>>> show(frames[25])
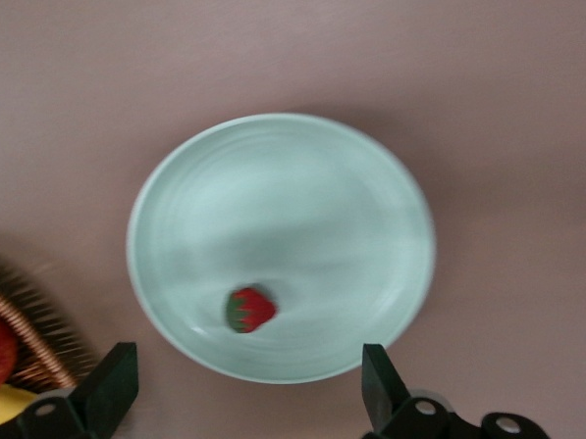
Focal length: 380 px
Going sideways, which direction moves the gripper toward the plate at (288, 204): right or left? right
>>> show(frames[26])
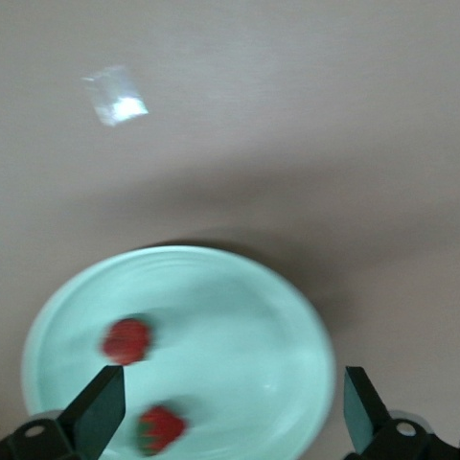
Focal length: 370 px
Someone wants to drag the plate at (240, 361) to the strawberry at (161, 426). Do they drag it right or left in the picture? left
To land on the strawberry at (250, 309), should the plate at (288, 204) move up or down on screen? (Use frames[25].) down
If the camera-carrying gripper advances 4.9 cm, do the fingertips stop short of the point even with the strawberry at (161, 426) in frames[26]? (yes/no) yes
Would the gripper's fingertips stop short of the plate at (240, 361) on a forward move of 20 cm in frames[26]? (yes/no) no
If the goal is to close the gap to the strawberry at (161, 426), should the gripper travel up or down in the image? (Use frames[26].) down
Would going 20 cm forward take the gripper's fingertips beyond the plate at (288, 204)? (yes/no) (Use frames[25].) yes
